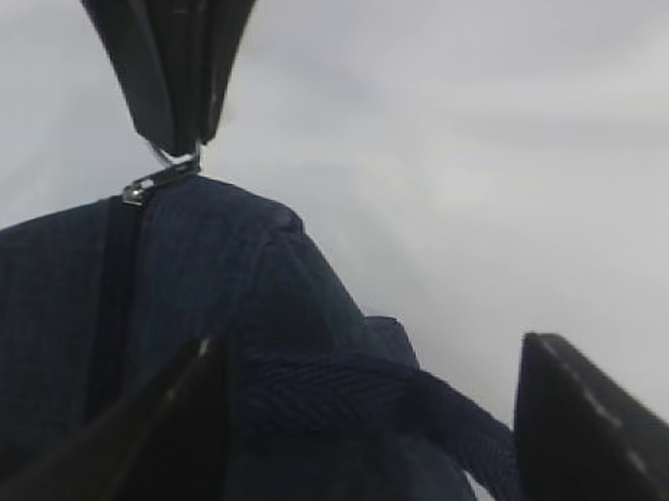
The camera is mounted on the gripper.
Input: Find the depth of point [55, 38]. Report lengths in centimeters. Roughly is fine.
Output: 44 centimetres.
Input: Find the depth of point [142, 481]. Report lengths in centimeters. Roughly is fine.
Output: 8 centimetres.
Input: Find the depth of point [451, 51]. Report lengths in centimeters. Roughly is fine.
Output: 35 centimetres.
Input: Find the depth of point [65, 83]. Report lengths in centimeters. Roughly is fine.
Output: 43 centimetres.
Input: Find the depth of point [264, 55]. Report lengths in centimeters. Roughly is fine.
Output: 39 centimetres.
